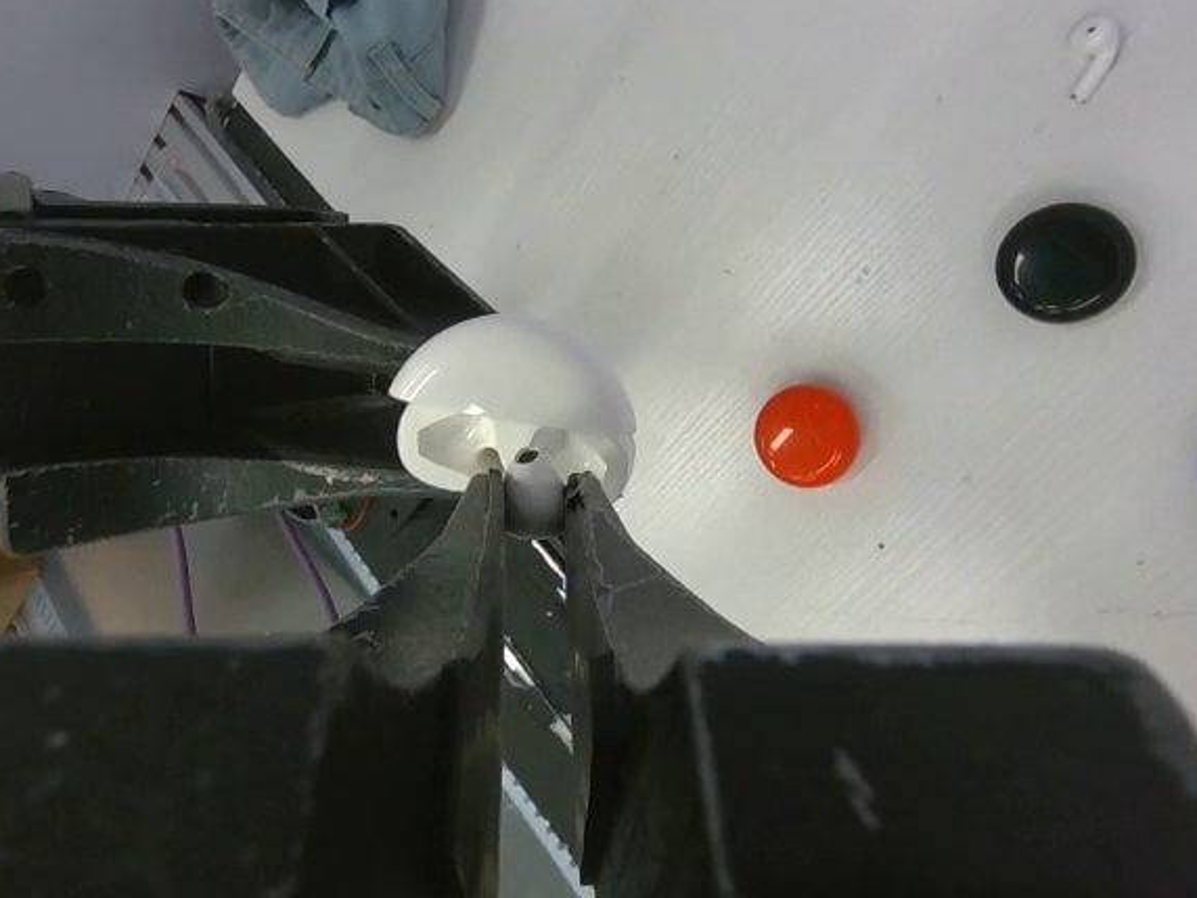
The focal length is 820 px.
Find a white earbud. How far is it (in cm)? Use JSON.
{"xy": [1097, 38], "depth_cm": 33.0}
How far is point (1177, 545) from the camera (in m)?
0.321
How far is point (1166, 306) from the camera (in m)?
0.321
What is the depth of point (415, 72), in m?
0.486
